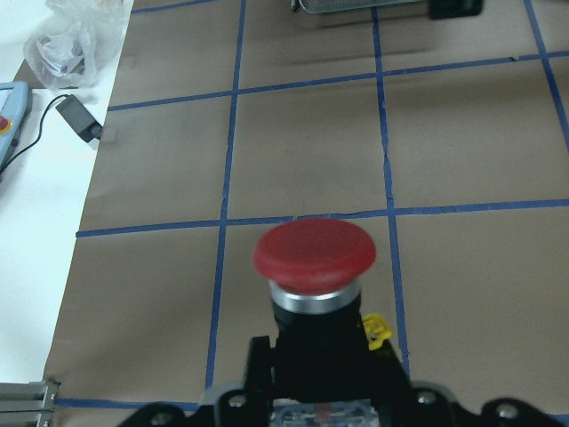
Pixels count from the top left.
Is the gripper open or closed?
Can't tell; no jaws are clearly visible.
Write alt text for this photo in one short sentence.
A blurry red knob-like part in the foreground above a brown surface marked with a grid of blue lines.
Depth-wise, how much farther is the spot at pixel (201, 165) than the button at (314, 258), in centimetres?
Roughly 52.7 cm farther from the camera.
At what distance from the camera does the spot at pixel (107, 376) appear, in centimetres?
Around 54.6 cm.
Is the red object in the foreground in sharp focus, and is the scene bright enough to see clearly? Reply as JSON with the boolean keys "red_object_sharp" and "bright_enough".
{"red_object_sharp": false, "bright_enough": true}
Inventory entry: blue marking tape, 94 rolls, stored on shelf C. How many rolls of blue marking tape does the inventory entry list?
The entry lists 94 rolls of blue marking tape.
